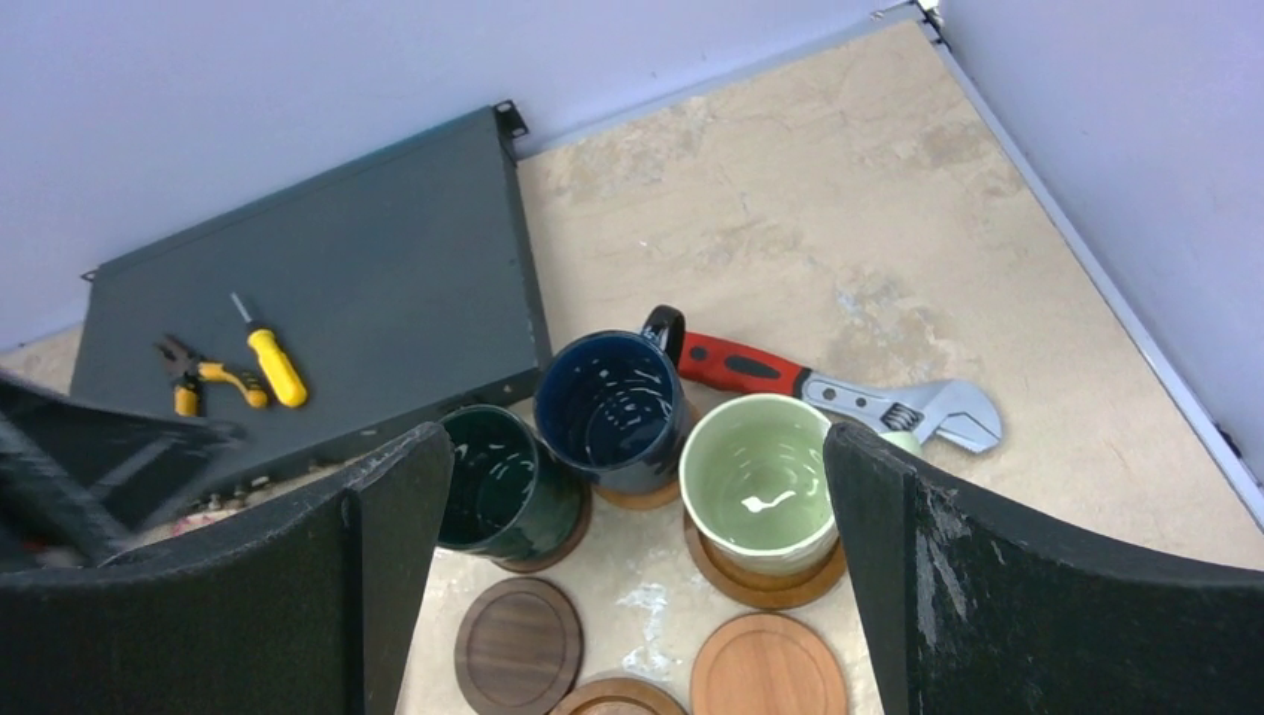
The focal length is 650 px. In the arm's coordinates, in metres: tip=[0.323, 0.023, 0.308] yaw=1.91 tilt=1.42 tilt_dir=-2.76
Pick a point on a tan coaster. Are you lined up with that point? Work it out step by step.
Tan coaster: pixel (765, 666)
Where the gripper would land if it went straight down: (775, 617)
Error right in the picture ≈ -0.009 m
Error up in the picture ≈ -0.026 m
Picture right, in the arm's axes = (cos(yaw), sin(yaw)) = (cos(1.91), sin(1.91)) = (-0.333, 0.943)
Picture up, in the arm's axes = (-sin(yaw), cos(yaw)) = (-0.943, -0.333)
Move = error right · picture right + error up · picture up = -0.009 · (-0.333, 0.943) + (-0.026) · (-0.943, -0.333) = (0.028, 0.000) m
Goal = tip + move = (0.323, 0.023) + (0.028, 0.000) = (0.351, 0.023) m
Distance to move = √(0.028² + 0.000²) = 0.028 m
Lined up (within 0.02 m)? 0.028 ≥ 0.02, so no
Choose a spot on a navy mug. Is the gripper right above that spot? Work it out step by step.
Navy mug: pixel (611, 408)
Where the gripper would land if it went straight down: (775, 617)
Error right in the picture ≈ -0.098 m
Error up in the picture ≈ 0.141 m
Picture right, in the arm's axes = (cos(yaw), sin(yaw)) = (cos(1.91), sin(1.91)) = (-0.333, 0.943)
Picture up, in the arm's axes = (-sin(yaw), cos(yaw)) = (-0.943, -0.333)
Move = error right · picture right + error up · picture up = -0.098 · (-0.333, 0.943) + 0.141 · (-0.943, -0.333) = (-0.100, -0.139) m
Goal = tip + move = (0.323, 0.023) + (-0.100, -0.139) = (0.223, -0.116) m
Distance to move = √((-0.100)² + (-0.139)²) = 0.171 m
Lined up (within 0.02 m)? 0.171 ≥ 0.02, so no
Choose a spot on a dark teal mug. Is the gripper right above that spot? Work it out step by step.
Dark teal mug: pixel (546, 490)
Where the gripper would land if it went straight down: (775, 617)
Error right in the picture ≈ -0.119 m
Error up in the picture ≈ 0.065 m
Picture right, in the arm's axes = (cos(yaw), sin(yaw)) = (cos(1.91), sin(1.91)) = (-0.333, 0.943)
Picture up, in the arm's axes = (-sin(yaw), cos(yaw)) = (-0.943, -0.333)
Move = error right · picture right + error up · picture up = -0.119 · (-0.333, 0.943) + 0.065 · (-0.943, -0.333) = (-0.022, -0.134) m
Goal = tip + move = (0.323, 0.023) + (-0.022, -0.134) = (0.301, -0.111) m
Distance to move = √((-0.022)² + (-0.134)²) = 0.136 m
Lined up (within 0.02 m)? 0.136 ≥ 0.02, so no
